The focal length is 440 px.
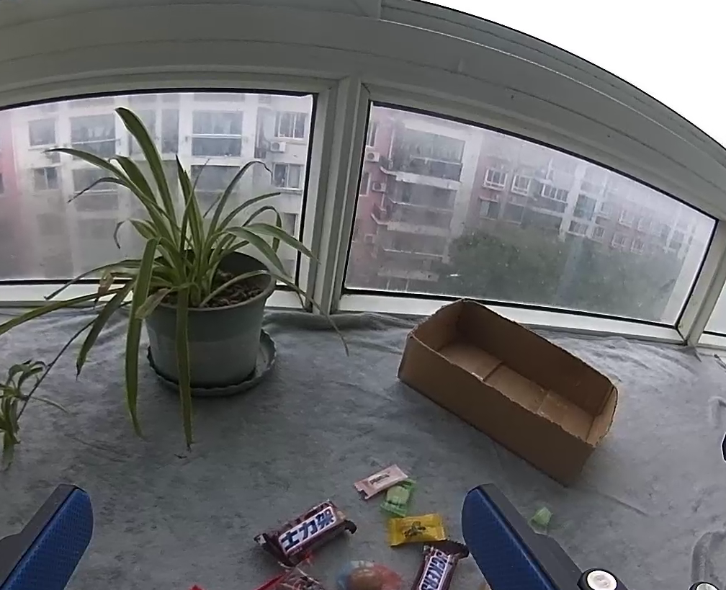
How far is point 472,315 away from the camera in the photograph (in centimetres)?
62.7

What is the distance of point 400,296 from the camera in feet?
2.269

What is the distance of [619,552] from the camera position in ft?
1.131

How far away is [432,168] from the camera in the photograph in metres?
0.610

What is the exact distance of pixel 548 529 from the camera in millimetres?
364

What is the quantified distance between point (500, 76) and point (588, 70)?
7.47 inches

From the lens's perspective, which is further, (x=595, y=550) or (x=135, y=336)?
(x=595, y=550)

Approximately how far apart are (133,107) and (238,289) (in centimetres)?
28.5

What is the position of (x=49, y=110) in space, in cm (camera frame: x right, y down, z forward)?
(-39.6, -26.8, 44.7)

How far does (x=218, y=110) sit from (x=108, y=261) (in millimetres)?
273

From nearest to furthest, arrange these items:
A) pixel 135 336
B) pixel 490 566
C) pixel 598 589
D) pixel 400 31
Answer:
1. pixel 598 589
2. pixel 490 566
3. pixel 135 336
4. pixel 400 31

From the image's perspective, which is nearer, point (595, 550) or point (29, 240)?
point (595, 550)

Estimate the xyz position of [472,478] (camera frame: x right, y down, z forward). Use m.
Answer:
(0.116, 0.178, 0.410)

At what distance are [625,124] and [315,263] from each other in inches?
20.38

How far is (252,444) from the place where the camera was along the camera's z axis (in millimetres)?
397

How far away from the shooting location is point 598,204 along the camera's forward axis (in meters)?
0.688

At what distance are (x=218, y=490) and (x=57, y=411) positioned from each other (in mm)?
204

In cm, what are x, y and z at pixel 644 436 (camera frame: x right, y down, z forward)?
(41.9, 17.9, 52.5)

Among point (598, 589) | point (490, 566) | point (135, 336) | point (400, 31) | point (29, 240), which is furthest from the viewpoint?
point (29, 240)

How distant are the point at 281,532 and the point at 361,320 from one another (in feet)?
1.193

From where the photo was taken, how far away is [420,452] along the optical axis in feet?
1.417

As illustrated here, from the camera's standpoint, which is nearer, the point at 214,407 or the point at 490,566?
the point at 490,566

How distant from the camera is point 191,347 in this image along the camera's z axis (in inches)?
16.06
